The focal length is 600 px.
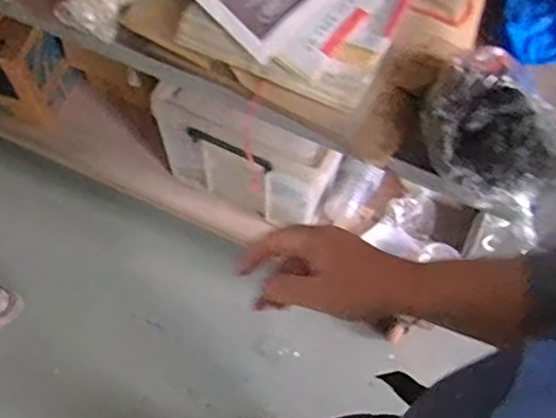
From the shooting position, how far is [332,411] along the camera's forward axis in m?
1.321

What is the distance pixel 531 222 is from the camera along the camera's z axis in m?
0.765

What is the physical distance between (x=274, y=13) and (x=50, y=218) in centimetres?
90.1

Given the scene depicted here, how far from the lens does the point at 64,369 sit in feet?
4.447

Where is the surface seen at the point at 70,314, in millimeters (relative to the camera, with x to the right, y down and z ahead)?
(-484, 247, 1390)

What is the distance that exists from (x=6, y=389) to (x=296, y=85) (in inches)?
38.02

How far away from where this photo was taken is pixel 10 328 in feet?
4.450

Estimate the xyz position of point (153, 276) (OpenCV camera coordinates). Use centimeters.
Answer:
(-29.9, 16.3, 142.9)

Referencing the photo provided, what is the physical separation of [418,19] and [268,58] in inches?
8.76

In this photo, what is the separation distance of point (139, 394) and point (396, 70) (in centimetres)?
92.5

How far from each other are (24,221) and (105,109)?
340 mm

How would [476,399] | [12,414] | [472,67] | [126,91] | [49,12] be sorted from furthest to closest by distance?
[126,91], [12,414], [49,12], [472,67], [476,399]

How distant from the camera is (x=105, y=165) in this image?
1.421 m

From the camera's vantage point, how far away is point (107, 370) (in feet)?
4.496

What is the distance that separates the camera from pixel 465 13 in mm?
863

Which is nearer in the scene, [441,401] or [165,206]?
[441,401]

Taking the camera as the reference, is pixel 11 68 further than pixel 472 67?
Yes

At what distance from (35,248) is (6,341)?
22.0 cm

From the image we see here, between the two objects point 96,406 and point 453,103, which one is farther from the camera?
point 96,406

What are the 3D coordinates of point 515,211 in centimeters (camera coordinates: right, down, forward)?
(30.1, 0.3, 76.0)

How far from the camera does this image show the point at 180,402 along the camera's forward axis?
1328mm

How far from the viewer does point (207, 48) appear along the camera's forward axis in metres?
0.850

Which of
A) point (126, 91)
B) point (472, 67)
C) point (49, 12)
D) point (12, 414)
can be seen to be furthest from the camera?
point (126, 91)
